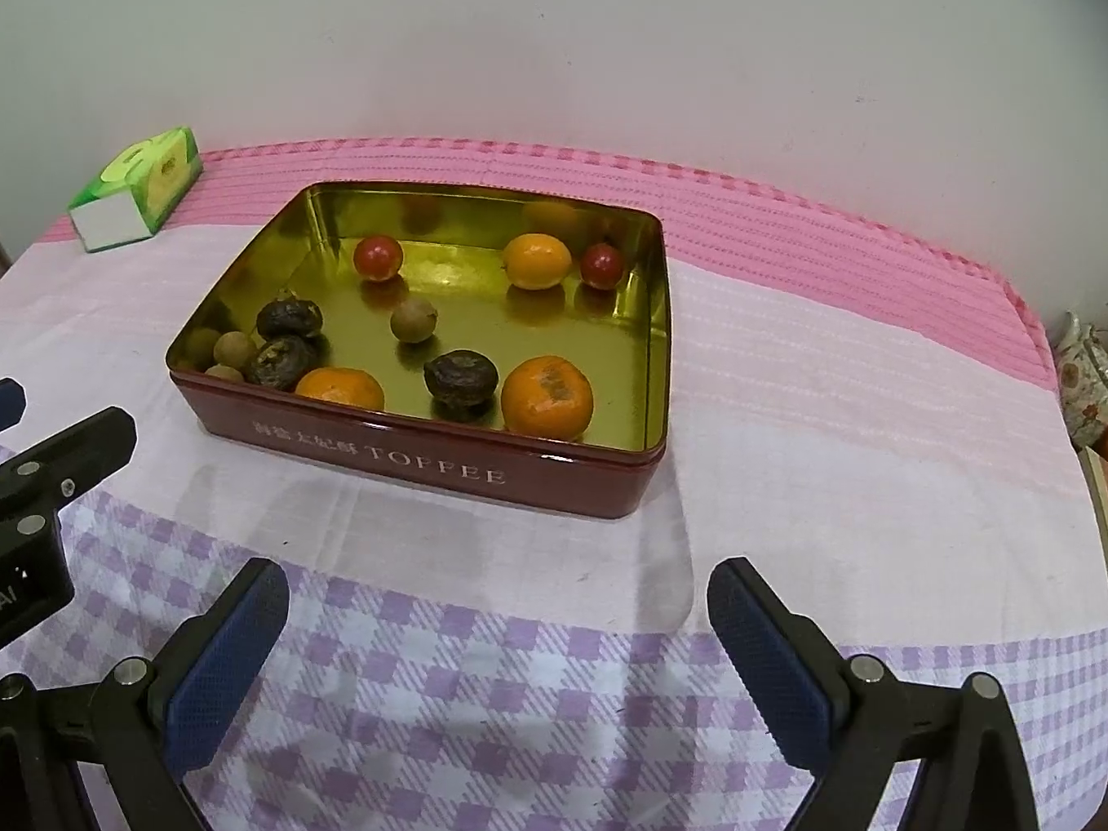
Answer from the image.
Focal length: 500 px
Question: quick check: the green tissue box at [140, 188] or the dark wrinkled fruit at [462, 379] closer to cam? Reply in plain English.
Answer: Between the green tissue box at [140, 188] and the dark wrinkled fruit at [462, 379], the one that comes first in depth is the dark wrinkled fruit.

